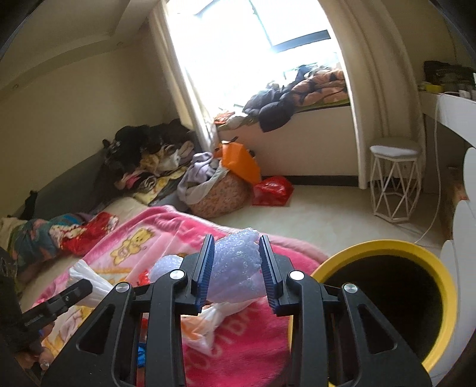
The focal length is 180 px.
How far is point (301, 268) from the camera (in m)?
0.311
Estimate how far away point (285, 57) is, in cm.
159.3
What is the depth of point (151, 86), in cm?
219.6
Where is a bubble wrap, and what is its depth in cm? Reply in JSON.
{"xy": [237, 278], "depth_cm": 10.9}
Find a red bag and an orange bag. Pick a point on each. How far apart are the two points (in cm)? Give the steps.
Red bag: pixel (273, 191), depth ≈ 147.8 cm
Orange bag: pixel (237, 159), depth ≈ 152.0 cm
Offset in the image plane ≈ 40.4 cm
Depth offset = 152.0 - 147.8 = 4.2 cm
Total distance = √(offset in the image plane² + depth offset²) = √(40.4² + 4.2²) = 40.6 cm
